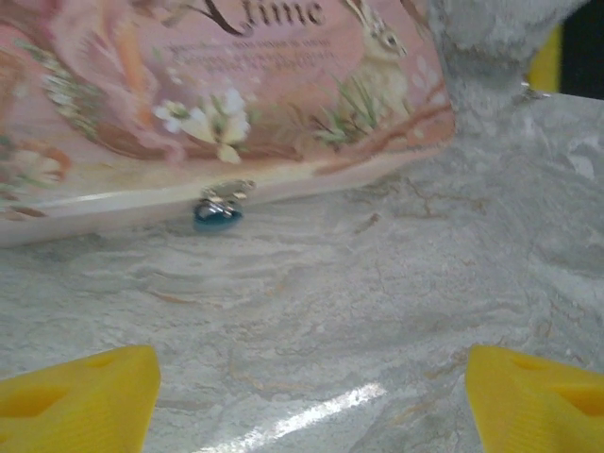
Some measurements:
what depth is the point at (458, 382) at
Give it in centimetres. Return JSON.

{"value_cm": 27}

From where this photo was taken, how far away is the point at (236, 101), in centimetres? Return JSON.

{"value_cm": 16}

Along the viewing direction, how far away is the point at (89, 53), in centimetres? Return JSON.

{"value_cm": 14}

